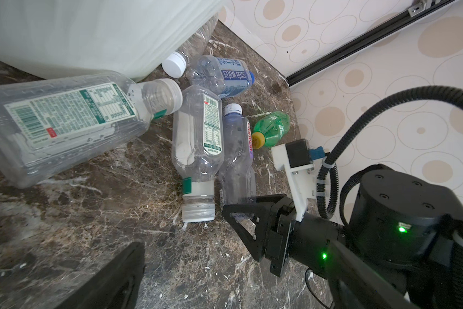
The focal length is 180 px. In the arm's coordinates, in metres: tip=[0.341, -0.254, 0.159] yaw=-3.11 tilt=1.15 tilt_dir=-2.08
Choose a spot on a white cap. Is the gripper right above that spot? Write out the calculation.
White cap: at (174, 64)
Spot straight below the gripper: (119, 248)
Error right in the image ~ 0.011 m
Error up in the image ~ 0.220 m
Image right, in the arm's axes = (cos(yaw), sin(yaw)) = (cos(-3.11), sin(-3.11)) = (-1.000, -0.032)
Image up, in the arm's axes = (-sin(yaw), cos(yaw)) = (0.032, -1.000)
Move = error right * image right + error up * image up = 0.011 * (-1.000, -0.032) + 0.220 * (0.032, -1.000) = (-0.004, -0.220) m
Goal = tip + move = (0.341, -0.254) + (-0.004, -0.220) = (0.337, -0.474) m
Length of the move = sqrt((-0.004)**2 + (-0.220)**2) = 0.220 m
Lined up (within 0.02 m)? 0.220 >= 0.02, so no
